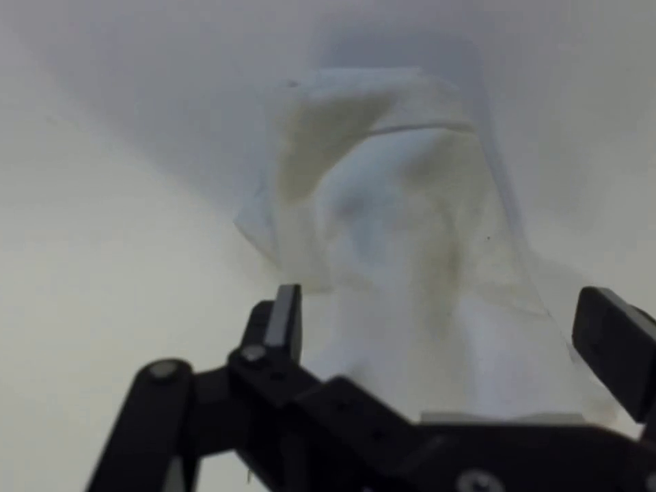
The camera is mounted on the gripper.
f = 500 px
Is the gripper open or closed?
It is open.

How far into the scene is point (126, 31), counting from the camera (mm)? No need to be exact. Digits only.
212

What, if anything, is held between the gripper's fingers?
Nothing appears to be gripped between the fingers.

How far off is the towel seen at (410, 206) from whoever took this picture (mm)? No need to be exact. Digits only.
204

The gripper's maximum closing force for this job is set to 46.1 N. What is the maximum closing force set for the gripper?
The maximum closing force is set to 46.1 N.

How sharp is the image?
The image is soft and somewhat blurry, with little fine detail.

